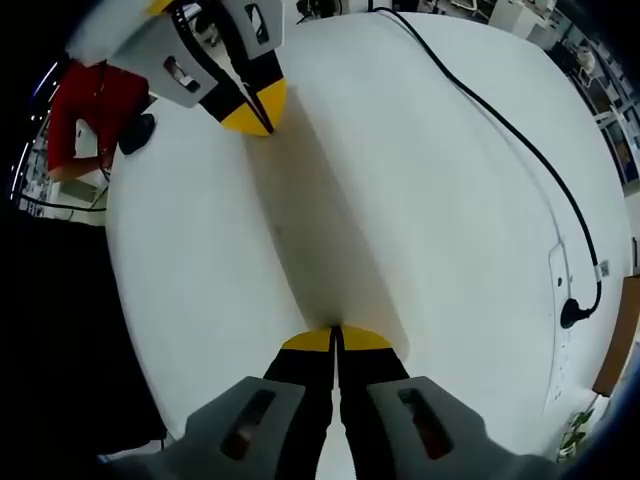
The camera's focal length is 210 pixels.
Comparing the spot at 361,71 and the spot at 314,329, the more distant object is the spot at 361,71.
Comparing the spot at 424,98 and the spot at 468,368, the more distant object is the spot at 424,98.
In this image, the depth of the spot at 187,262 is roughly 16.7 centimeters.
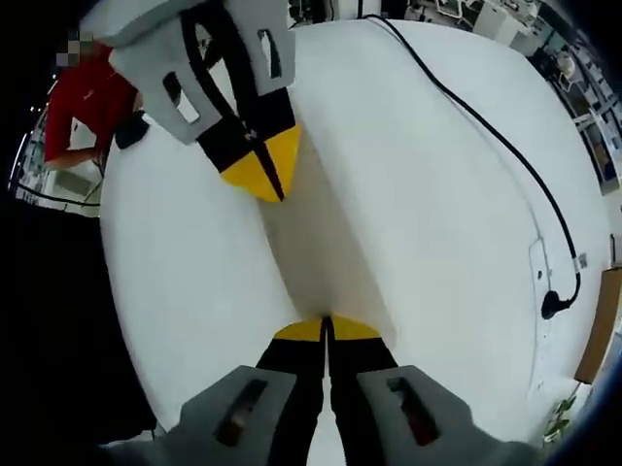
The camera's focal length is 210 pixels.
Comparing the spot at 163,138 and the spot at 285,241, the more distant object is the spot at 163,138.
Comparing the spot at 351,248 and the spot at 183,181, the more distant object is the spot at 183,181.
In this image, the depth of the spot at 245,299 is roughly 15.2 centimeters.
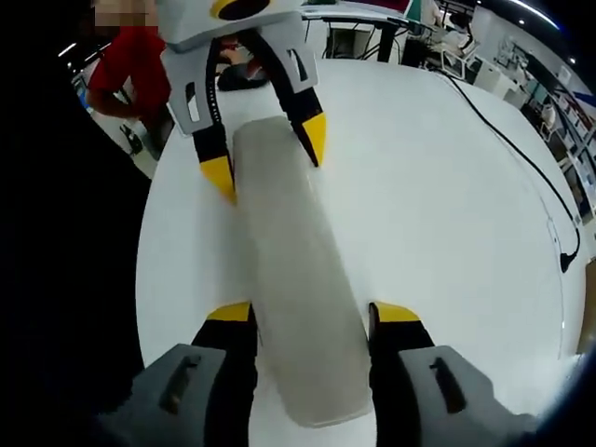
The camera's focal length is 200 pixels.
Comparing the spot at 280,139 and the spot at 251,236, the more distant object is the spot at 280,139.
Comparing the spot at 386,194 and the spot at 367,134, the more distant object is the spot at 367,134.
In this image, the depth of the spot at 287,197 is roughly 13.0 centimeters.
